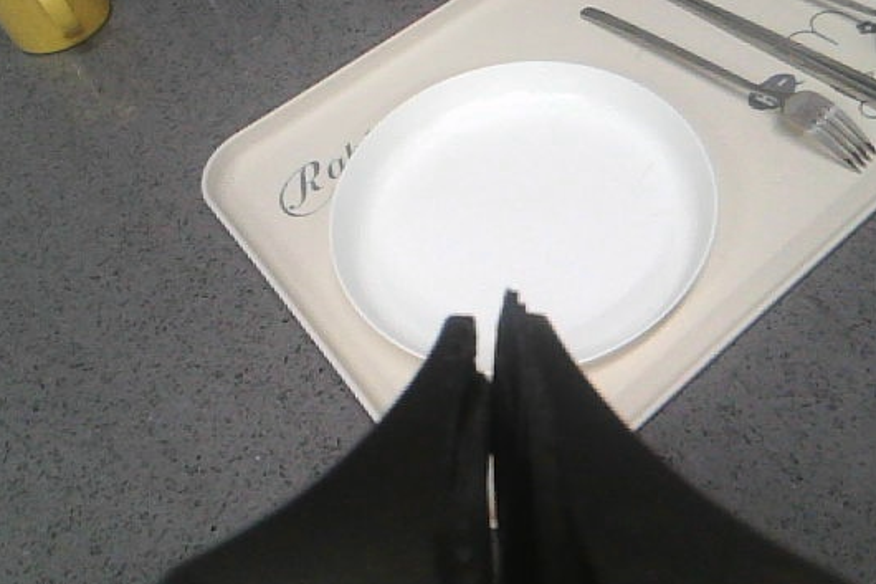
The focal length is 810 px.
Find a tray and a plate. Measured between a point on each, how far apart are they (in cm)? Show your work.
Tray: pixel (790, 201), depth ≈ 38.4 cm
Plate: pixel (549, 182), depth ≈ 40.8 cm
Gap in the image plane ≈ 11.3 cm
Depth gap = 40.8 − 38.4 = 2.4 cm
Total distance = √(gap in the image plane² + depth gap²) = √(11.3² + 2.4²) = 11.6 cm
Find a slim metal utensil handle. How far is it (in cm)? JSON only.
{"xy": [847, 80], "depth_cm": 42.4}
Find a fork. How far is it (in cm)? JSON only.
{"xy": [805, 110], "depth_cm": 41.1}
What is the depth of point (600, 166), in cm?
40.9
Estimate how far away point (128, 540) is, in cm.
32.9
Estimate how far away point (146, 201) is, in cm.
44.5
